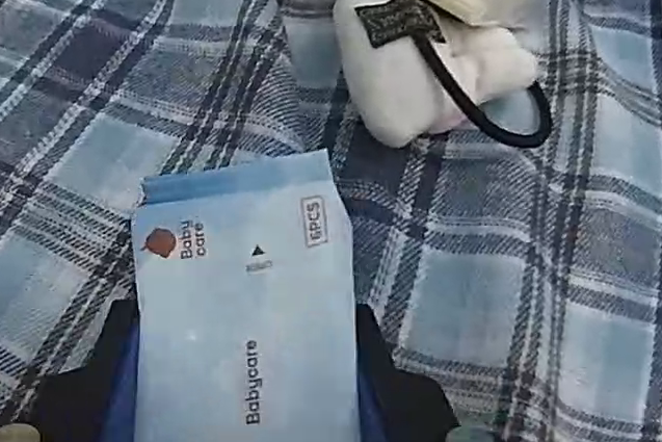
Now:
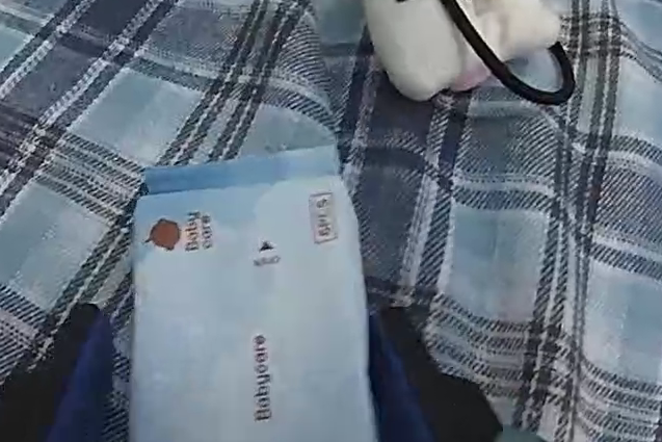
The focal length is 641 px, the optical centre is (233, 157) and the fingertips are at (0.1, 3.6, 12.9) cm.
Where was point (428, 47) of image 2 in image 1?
[403, 93]
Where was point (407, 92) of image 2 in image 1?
[383, 138]
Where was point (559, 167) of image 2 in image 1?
[535, 211]
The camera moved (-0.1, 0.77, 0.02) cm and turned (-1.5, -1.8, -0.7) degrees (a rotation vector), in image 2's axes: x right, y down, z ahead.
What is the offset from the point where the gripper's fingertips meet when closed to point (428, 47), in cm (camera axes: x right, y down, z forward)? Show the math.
Same point in image 1: (403, 93)
Lens distortion: too large to triangulate
Estimated depth ≈ 14.3 cm
Right of the camera ≈ 4.6 cm
Down from the camera ≈ -2.6 cm
Offset = (right, down, depth) − fingertips = (4.6, -2.6, 14.3) − (0.1, 3.6, 12.9) = (4.5, -6.2, 1.4) cm
Between the fingers? no
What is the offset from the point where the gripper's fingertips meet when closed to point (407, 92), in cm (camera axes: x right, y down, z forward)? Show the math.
Same point in image 1: (383, 138)
Lens distortion: too large to triangulate
Estimated depth ≈ 14.8 cm
Right of the camera ≈ 4.2 cm
Down from the camera ≈ -1.6 cm
Offset = (right, down, depth) − fingertips = (4.2, -1.6, 14.8) − (0.1, 3.6, 12.9) = (4.1, -5.2, 1.9) cm
Between the fingers? no
